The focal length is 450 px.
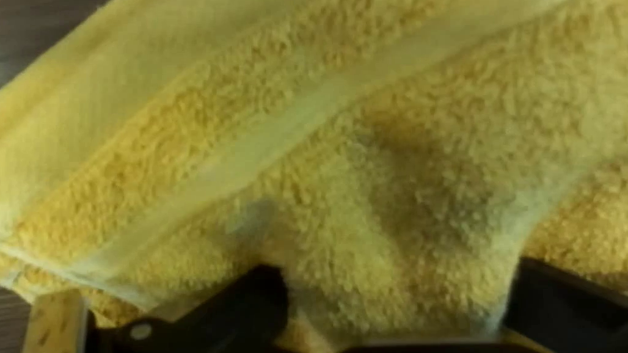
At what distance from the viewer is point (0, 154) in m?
0.117

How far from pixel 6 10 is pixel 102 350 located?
83 millimetres

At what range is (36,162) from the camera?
0.117m

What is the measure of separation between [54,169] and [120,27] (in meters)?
0.041

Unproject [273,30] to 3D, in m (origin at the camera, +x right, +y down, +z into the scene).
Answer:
(-0.009, -0.034, 0.106)

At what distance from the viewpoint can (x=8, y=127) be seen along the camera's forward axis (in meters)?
0.117

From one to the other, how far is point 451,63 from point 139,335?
9.4 centimetres

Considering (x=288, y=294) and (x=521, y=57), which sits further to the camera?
(x=288, y=294)

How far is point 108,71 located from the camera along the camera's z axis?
0.363ft

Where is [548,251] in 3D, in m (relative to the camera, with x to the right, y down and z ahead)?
(0.065, 0.021, 0.124)

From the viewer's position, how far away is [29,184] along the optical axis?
11.8 cm

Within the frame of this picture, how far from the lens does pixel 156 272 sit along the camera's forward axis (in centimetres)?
12.7

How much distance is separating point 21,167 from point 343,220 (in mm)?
86

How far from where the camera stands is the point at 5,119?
116 millimetres

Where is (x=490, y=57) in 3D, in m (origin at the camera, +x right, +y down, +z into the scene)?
(0.041, -0.028, 0.106)

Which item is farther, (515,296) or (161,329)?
(515,296)

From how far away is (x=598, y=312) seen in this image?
0.346ft

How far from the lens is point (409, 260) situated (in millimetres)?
122

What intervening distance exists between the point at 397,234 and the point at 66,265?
0.091m
